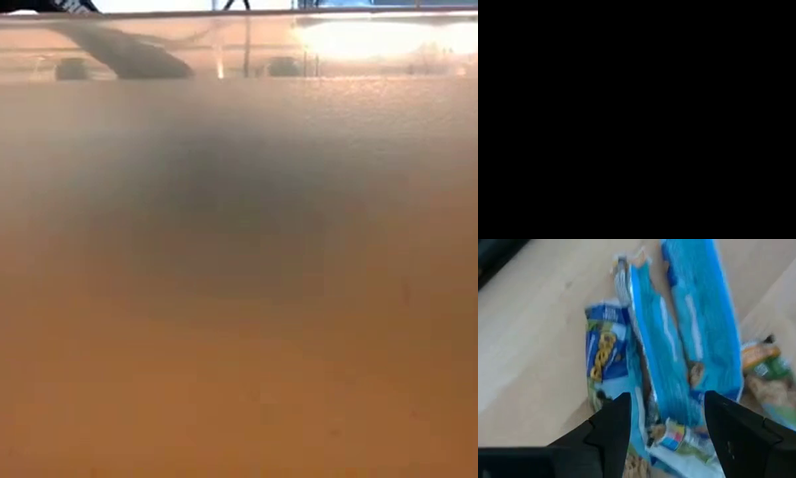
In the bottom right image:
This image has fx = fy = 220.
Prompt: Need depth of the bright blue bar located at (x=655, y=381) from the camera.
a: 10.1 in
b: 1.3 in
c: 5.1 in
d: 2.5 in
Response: c: 5.1 in

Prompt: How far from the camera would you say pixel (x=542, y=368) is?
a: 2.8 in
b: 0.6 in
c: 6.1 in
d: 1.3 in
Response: c: 6.1 in

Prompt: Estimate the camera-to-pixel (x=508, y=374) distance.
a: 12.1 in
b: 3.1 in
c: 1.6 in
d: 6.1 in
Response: d: 6.1 in

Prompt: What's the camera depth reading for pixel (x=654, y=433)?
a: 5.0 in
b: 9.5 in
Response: a: 5.0 in

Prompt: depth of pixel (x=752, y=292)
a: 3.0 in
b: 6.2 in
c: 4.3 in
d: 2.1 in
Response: b: 6.2 in

